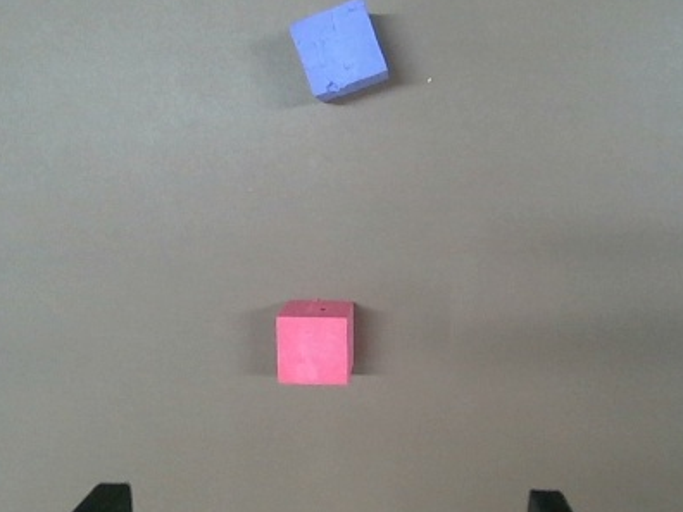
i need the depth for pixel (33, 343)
0.646 metres
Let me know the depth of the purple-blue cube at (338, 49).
0.521 metres
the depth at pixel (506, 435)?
0.617 metres
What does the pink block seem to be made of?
Painted wood or dense foam
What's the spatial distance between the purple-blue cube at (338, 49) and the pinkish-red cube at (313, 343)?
0.238 metres
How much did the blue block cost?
Can't tell from the photo
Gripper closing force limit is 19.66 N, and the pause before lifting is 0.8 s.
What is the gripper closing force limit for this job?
19.66 N
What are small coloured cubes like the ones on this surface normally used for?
They are normally used as toy blocks for stacking, building or sorting.
